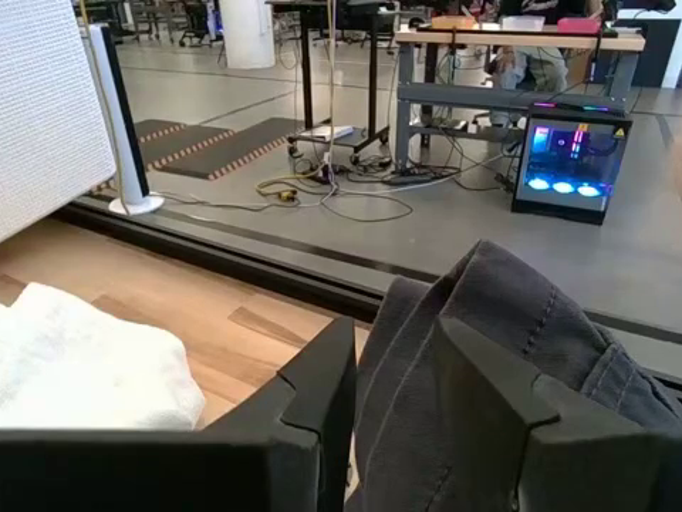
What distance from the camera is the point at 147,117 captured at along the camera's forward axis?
405.2cm

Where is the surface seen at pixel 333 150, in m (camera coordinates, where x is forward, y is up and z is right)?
(3.453, 0.793, -0.057)

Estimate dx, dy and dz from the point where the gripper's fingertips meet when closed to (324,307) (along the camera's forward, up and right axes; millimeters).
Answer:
(273, -24, -26)

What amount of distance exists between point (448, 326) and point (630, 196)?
3.259 metres

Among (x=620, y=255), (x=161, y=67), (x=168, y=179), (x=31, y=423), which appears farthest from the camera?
(x=161, y=67)

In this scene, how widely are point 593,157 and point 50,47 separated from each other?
2.697 m

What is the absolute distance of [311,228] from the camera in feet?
8.172

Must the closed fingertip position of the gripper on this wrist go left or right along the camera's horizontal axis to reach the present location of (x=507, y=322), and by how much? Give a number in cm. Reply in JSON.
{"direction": "right", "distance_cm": 4.4}

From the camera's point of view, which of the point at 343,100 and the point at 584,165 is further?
the point at 343,100

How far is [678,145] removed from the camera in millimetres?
3591

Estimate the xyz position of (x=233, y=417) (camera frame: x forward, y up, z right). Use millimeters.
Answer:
(62, -22, -15)

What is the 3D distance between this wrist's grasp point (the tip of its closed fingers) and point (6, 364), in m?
0.186

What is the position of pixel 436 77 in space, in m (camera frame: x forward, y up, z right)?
(2.984, 1.163, 0.627)

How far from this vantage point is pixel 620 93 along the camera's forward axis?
2.659 m

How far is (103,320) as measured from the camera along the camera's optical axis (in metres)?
0.274

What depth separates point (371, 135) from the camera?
3383mm

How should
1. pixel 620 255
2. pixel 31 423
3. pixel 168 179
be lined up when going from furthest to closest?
pixel 168 179, pixel 620 255, pixel 31 423

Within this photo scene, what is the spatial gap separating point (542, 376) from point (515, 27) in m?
2.759

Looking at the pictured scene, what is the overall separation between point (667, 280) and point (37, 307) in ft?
8.051

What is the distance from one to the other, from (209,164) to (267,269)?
9.839 feet

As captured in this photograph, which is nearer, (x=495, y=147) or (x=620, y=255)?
(x=620, y=255)

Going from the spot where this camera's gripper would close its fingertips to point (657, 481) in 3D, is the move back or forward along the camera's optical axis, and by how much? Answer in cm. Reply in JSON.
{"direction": "back", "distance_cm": 7.1}

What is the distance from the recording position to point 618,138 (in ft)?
7.876

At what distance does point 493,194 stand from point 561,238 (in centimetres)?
60.6

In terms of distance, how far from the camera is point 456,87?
267.6 cm

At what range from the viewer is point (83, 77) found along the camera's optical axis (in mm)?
452

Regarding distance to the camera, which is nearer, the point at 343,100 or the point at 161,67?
the point at 343,100
